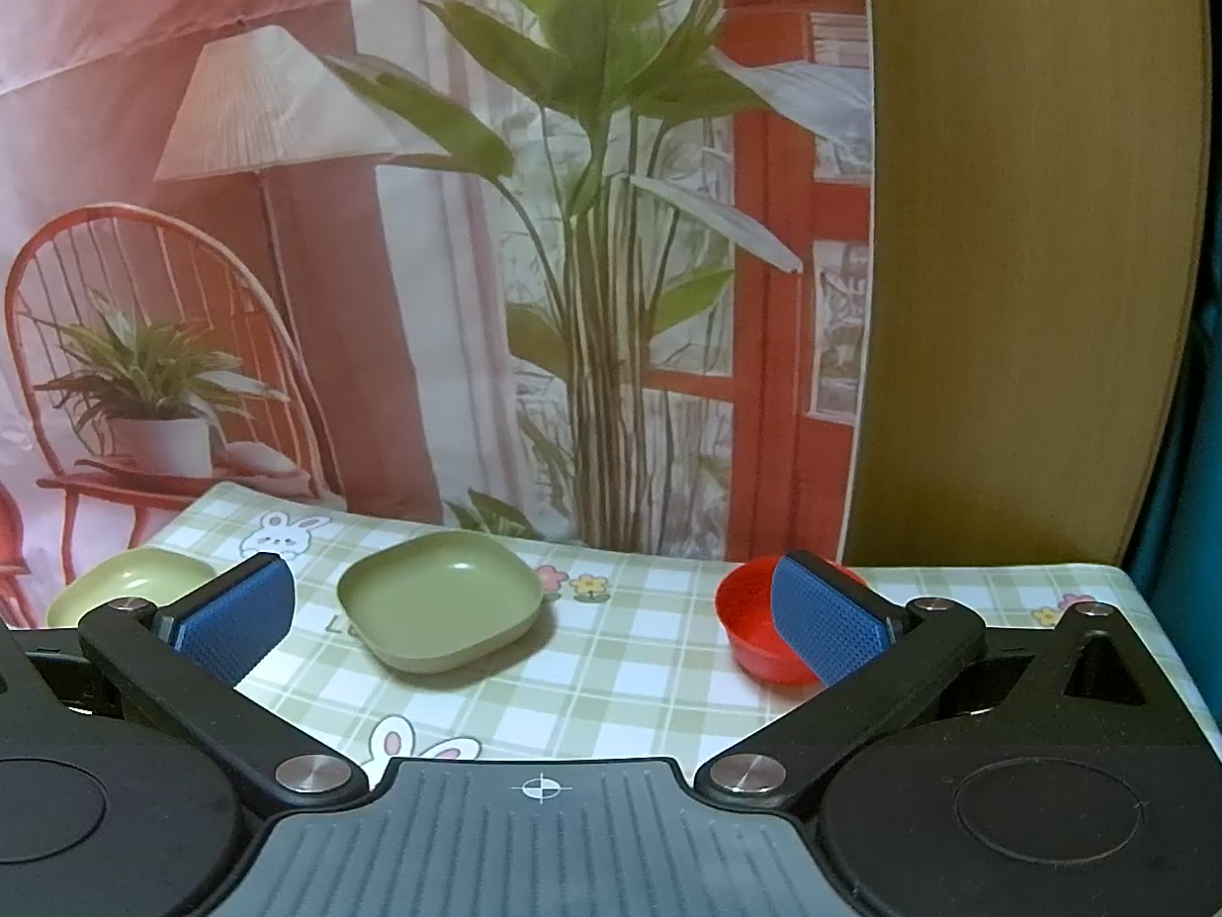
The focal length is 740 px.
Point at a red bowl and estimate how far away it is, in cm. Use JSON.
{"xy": [744, 605], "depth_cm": 51.7}
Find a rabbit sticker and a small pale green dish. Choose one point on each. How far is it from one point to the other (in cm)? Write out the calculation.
Rabbit sticker: pixel (393, 734), depth ≈ 45.2 cm
Small pale green dish: pixel (437, 600), depth ≈ 58.2 cm
Difference across the image ≈ 6.0 cm
Depth difference = 58.2 - 45.2 = 13.0 cm
Distance = √(difference across the image² + depth difference²) = √(6.0² + 13.0²) = 14.3 cm
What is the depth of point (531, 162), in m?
0.559
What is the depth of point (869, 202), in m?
0.506
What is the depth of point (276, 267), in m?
0.643
